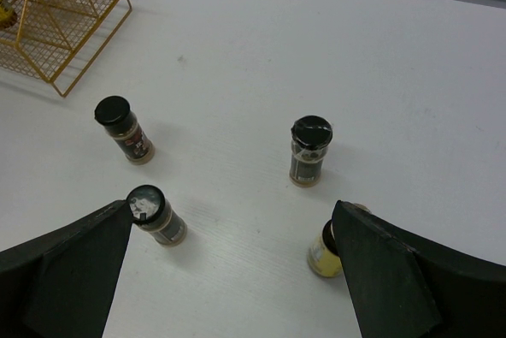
How far across, left or right, is the black lid at [311, 131] from the jaws?
A) 0.081 m left B) 0.081 m right
B

distance camera the black lid at [311, 131]
A) 0.543 m B) 0.339 m
B

